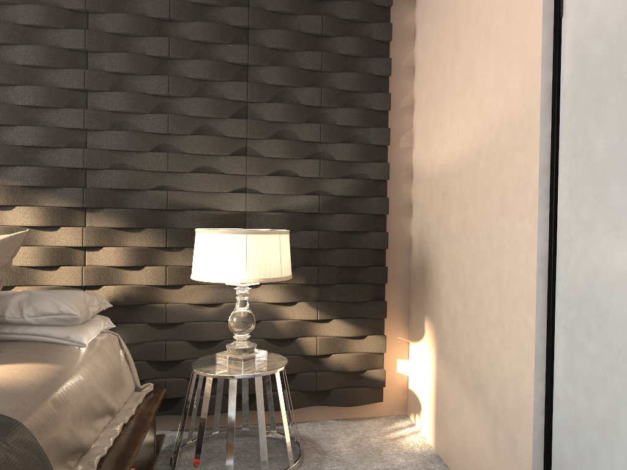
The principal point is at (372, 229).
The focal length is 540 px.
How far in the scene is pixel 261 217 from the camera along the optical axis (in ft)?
9.68

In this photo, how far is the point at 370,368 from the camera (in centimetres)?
311

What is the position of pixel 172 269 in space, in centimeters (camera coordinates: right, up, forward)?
(-105, -21, 283)

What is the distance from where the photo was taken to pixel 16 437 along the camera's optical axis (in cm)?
144

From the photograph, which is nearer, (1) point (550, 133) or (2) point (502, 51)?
(1) point (550, 133)

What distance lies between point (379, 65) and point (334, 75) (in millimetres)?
268

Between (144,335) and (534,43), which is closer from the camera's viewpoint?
(534,43)

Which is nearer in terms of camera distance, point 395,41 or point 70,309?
point 70,309

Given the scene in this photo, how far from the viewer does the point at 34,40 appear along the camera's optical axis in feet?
8.81

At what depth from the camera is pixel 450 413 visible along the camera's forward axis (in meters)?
2.52

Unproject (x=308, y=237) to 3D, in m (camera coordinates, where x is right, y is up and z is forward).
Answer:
(-0.36, -0.05, 3.00)

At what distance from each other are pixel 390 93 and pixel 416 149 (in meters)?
0.35

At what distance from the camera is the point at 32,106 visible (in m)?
2.69

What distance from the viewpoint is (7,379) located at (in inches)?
70.8

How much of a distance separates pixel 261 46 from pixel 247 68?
14 cm

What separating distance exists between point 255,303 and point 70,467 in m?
1.24

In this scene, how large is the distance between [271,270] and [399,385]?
128cm

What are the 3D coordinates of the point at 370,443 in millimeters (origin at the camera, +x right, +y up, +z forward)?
(-12, -1113, 2795)

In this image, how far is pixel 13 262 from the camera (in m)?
2.68

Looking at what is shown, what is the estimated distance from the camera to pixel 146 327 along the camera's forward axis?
282cm

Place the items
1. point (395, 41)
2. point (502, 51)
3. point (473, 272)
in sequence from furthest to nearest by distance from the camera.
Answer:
1. point (395, 41)
2. point (473, 272)
3. point (502, 51)

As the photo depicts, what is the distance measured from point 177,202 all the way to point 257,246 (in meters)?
0.74

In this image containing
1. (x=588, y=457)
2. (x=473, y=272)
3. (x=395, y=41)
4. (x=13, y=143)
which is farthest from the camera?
(x=395, y=41)
